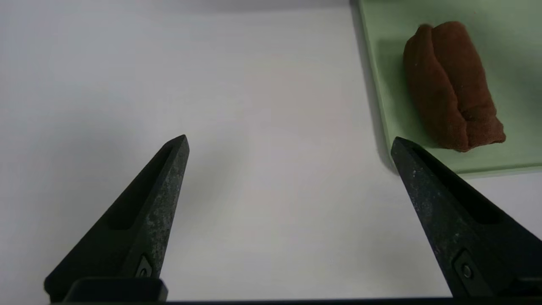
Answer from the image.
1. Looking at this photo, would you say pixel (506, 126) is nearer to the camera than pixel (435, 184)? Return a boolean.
False
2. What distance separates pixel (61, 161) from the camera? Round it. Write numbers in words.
Twenty-eight centimetres
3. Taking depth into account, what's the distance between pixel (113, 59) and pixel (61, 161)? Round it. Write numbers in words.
Thirteen centimetres
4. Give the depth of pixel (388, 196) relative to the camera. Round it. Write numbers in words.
Twenty-nine centimetres
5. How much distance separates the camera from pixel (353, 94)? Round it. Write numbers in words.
Thirty-one centimetres
